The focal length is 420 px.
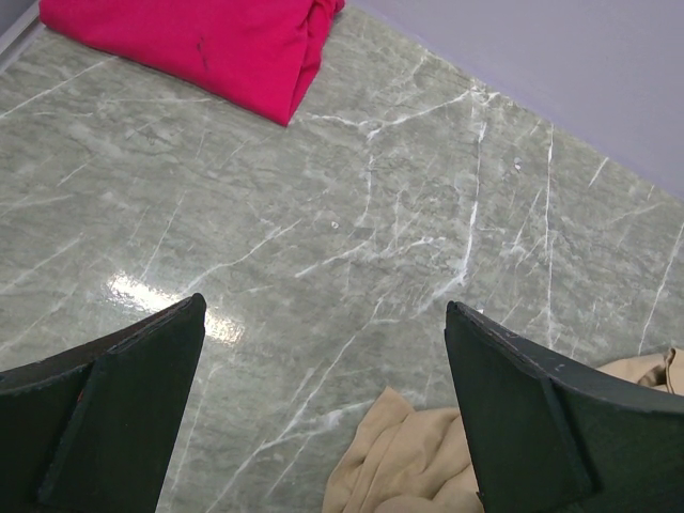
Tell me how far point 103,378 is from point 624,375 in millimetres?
508

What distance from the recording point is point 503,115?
1.715 ft

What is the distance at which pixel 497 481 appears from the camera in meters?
0.10

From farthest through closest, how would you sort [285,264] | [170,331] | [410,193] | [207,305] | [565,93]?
[565,93], [410,193], [285,264], [207,305], [170,331]

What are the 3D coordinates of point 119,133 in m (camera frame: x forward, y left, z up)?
(0.379, 0.202, 0.115)

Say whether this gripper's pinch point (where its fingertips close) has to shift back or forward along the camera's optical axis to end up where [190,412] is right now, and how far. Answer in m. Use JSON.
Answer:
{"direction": "forward", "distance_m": 0.186}

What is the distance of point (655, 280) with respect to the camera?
1.716 ft

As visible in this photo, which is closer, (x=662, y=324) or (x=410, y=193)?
(x=410, y=193)

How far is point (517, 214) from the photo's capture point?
487mm

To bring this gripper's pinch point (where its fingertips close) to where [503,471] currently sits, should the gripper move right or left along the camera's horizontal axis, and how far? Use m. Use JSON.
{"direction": "right", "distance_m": 0.044}

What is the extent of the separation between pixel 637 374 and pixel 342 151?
39.3 cm

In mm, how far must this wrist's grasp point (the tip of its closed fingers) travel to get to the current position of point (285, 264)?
246

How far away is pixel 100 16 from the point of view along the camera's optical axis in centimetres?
38.1

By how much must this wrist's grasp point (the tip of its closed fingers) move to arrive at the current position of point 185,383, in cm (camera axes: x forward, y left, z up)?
(-1.7, 4.3, -2.2)

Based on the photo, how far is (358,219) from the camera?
16.74 inches

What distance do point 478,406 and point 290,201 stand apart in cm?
32.3

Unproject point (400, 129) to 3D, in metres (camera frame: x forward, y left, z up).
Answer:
(0.471, -0.067, 0.146)

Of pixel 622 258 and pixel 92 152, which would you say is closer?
pixel 92 152

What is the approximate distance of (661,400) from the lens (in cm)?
6.3

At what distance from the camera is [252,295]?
37.5cm

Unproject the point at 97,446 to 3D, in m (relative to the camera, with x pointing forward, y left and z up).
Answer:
(0.085, 0.050, -0.038)

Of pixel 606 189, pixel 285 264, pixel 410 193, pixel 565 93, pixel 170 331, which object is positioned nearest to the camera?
pixel 170 331

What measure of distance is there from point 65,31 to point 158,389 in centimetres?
41.8

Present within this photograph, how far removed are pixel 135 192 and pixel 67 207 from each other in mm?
54

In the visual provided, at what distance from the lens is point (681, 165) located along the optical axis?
53.2cm

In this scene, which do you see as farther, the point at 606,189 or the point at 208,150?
the point at 606,189

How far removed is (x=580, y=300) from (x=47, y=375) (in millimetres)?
523
